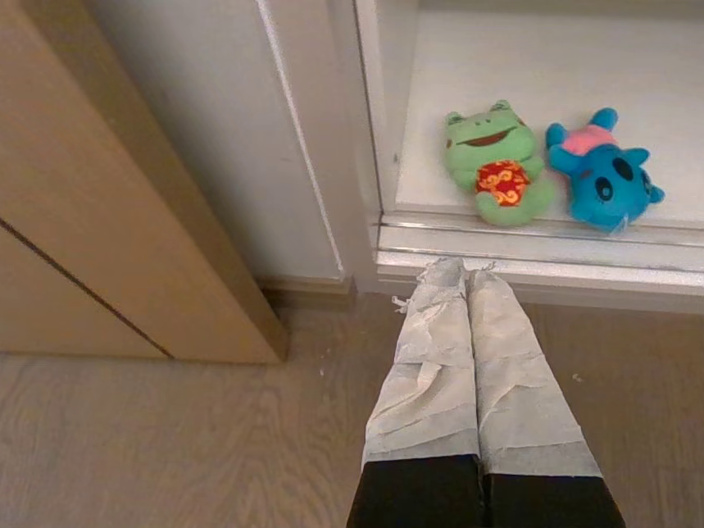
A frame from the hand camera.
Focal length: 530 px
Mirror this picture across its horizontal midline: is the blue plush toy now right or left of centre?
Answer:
right
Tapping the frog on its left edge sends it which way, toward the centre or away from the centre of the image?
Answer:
away from the centre
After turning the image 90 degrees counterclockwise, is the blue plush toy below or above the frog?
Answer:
above
